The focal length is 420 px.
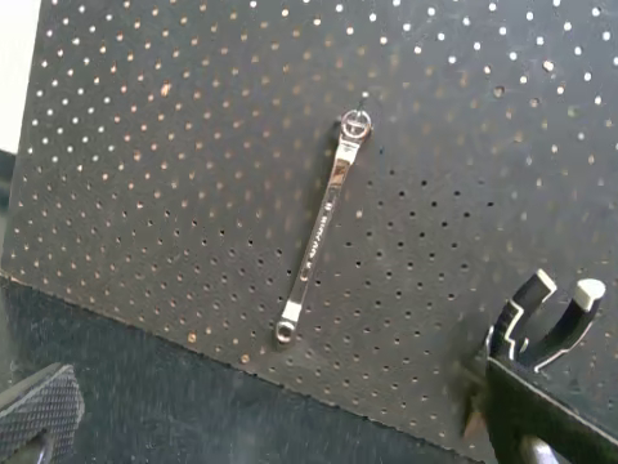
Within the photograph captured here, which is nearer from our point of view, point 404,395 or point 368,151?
point 368,151

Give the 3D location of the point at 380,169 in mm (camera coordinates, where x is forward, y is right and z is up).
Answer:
(334, 55, 49)

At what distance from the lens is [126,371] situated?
13.19 inches

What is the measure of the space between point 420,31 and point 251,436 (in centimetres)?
32.9

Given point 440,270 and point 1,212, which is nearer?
point 440,270

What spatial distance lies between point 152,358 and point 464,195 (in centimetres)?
29.3

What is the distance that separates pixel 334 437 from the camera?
344 mm

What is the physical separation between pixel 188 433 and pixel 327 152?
239 millimetres

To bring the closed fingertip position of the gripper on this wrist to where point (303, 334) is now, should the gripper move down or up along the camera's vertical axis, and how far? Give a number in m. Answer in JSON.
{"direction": "down", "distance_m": 0.053}

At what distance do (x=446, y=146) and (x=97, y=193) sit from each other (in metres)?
0.299

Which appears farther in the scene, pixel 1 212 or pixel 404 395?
pixel 1 212

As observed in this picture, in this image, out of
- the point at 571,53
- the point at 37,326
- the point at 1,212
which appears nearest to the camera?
the point at 571,53

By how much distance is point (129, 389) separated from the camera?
32.0 cm

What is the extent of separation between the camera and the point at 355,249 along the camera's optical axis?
0.347 m

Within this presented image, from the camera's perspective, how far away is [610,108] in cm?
31.0

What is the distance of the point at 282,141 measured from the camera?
338mm

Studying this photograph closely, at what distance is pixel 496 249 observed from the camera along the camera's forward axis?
1.099 ft

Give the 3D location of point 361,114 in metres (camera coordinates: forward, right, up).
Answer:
(0.327, 0.039, 0.091)

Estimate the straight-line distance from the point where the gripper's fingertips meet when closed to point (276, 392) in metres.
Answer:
0.293

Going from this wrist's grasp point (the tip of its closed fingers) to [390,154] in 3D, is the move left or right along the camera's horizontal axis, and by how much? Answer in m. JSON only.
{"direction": "right", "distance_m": 0.071}

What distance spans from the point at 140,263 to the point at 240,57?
200 mm

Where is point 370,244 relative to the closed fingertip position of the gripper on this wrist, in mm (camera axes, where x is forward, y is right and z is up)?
(249, 57, 26)

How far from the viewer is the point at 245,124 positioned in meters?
0.338

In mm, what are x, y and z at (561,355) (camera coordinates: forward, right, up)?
(314, 180, -88)

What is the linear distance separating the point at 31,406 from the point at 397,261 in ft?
0.971

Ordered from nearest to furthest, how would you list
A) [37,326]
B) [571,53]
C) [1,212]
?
[571,53], [37,326], [1,212]

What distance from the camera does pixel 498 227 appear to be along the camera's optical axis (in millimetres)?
332
